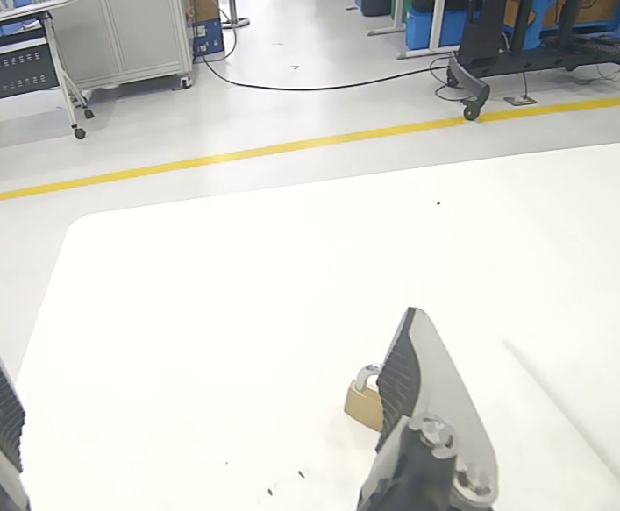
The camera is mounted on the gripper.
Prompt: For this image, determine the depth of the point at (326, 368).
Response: 0.33 meters.

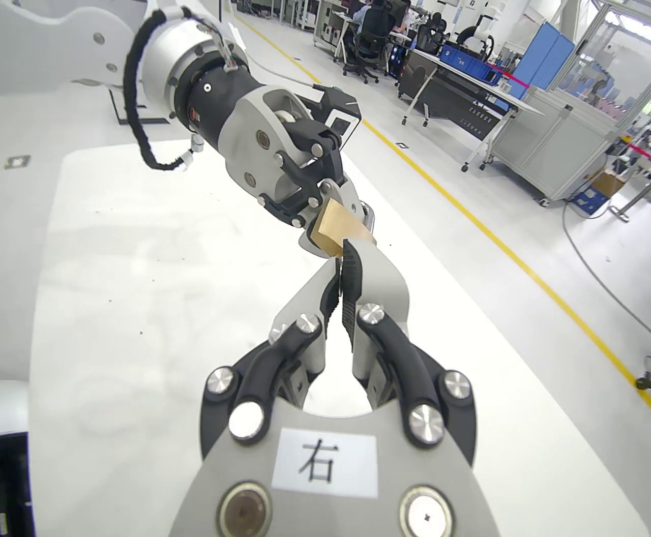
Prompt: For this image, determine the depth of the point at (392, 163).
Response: 2.34 meters.

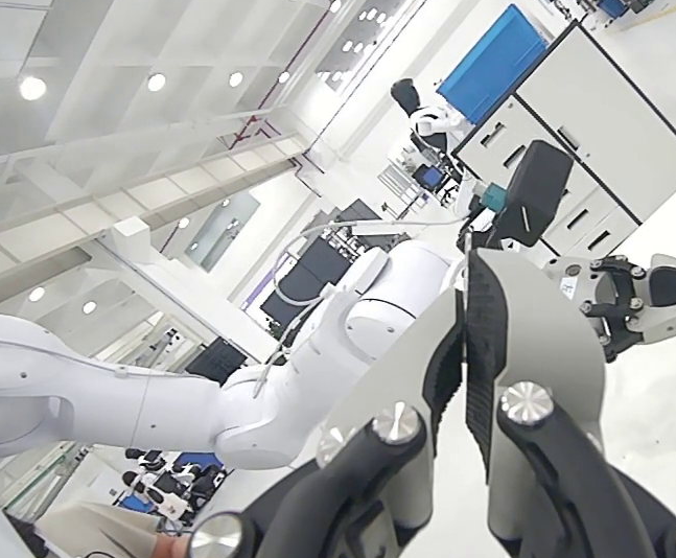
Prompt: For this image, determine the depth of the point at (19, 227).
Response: 5.06 meters.

